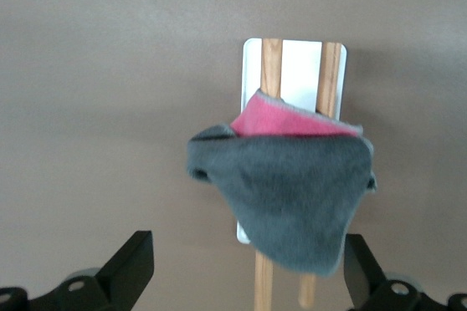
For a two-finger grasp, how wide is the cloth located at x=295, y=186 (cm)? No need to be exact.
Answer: 14 centimetres
